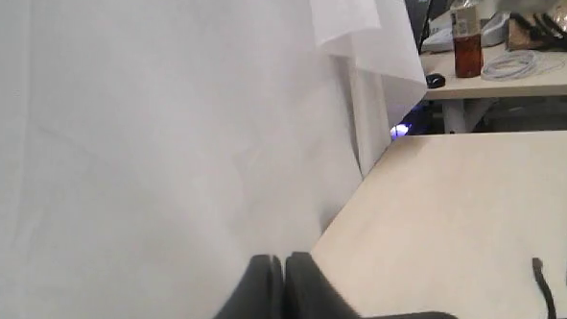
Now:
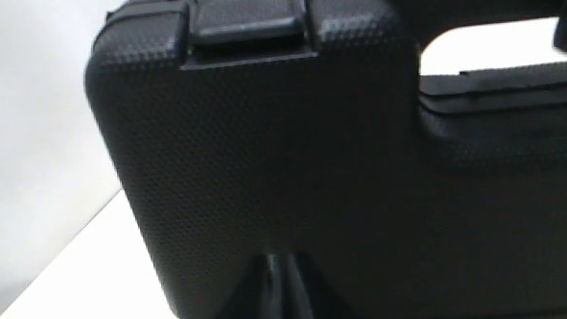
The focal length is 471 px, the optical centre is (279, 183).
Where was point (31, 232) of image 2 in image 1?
out of view
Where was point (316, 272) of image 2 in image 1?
on the gripper
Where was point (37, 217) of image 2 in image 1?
out of view
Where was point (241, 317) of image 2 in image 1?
on the gripper
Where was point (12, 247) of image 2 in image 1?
out of view
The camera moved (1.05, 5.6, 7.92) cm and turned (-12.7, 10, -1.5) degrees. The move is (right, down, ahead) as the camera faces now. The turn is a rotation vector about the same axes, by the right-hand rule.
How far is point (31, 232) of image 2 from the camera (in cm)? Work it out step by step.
Match in image 1: out of view, so can't triangulate
Depth ≈ 36.6 cm
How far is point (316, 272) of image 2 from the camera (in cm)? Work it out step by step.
Match in image 1: it moves with the camera, so can't triangulate
Depth ≈ 10.3 cm
